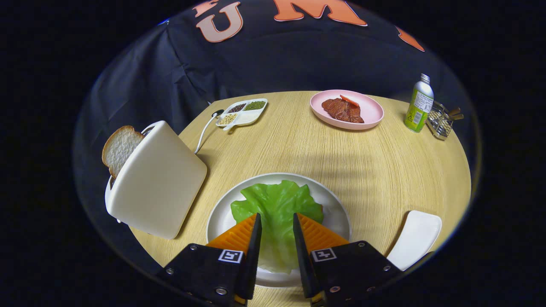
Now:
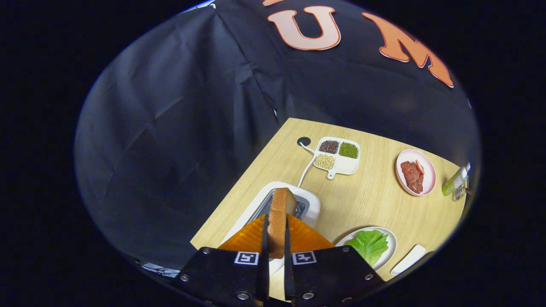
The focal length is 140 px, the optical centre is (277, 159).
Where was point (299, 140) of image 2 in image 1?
[214, 113]
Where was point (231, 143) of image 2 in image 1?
hidden
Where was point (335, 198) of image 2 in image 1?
[231, 150]
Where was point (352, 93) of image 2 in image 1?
[264, 62]
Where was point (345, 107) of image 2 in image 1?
[263, 78]
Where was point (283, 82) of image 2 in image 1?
[210, 73]
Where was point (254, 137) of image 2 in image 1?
hidden
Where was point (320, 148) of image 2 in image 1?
[228, 111]
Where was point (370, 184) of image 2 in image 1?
[277, 128]
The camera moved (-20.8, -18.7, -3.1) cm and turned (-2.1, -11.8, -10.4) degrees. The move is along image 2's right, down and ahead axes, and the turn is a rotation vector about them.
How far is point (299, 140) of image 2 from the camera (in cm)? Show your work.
In image 1: (214, 113)
Lens distortion: too large to triangulate
Depth ≈ 58.7 cm
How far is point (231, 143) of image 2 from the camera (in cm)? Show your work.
In image 1: hidden, so can't triangulate
Depth ≈ 92.4 cm
